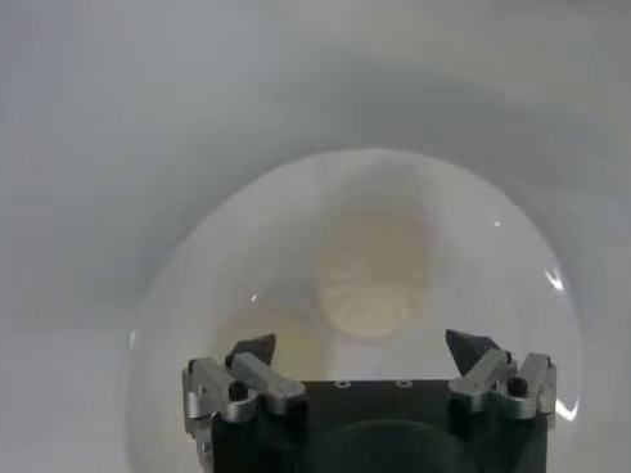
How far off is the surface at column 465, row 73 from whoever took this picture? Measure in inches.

The camera is 11.9 inches from the surface at column 465, row 73.

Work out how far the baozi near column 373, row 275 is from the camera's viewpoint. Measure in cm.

It's roughly 29.0 centimetres from the lens.

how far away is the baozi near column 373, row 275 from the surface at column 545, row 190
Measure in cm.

roughly 15.4 centimetres

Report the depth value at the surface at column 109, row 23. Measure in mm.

263 millimetres or so.

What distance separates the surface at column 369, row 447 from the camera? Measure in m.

Estimated at 0.129 metres.

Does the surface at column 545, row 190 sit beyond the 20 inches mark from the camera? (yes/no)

no

